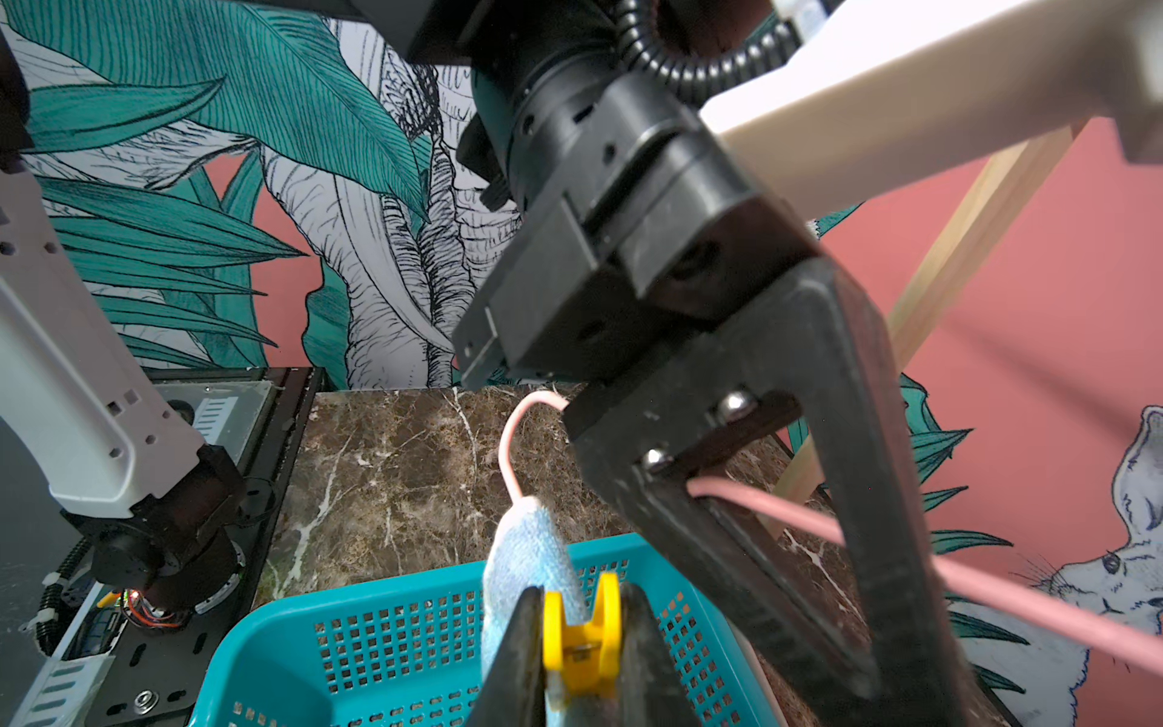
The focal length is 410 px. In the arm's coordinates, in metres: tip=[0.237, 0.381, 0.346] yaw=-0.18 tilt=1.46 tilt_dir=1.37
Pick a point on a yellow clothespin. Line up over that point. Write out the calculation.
Yellow clothespin: pixel (583, 647)
Where the gripper would land: (578, 606)
Error right in the picture ≈ -0.001 m
Error up in the picture ≈ -0.010 m
Picture right, in the arm's axes = (cos(yaw), sin(yaw)) = (cos(-0.18), sin(-0.18)) = (0.984, -0.179)
Picture up, in the arm's axes = (-sin(yaw), cos(yaw)) = (0.179, 0.984)
Move = error right * picture right + error up * picture up = -0.001 * (0.984, -0.179) + (-0.010) * (0.179, 0.984) = (-0.003, -0.010) m
New position = tip + move = (0.237, 0.381) + (-0.003, -0.010) = (0.234, 0.371) m
Distance to move = sqrt((-0.003)^2 + (-0.010)^2) = 0.010 m
Lined up before moving (within 0.02 m)? 0.010 < 0.02, so yes
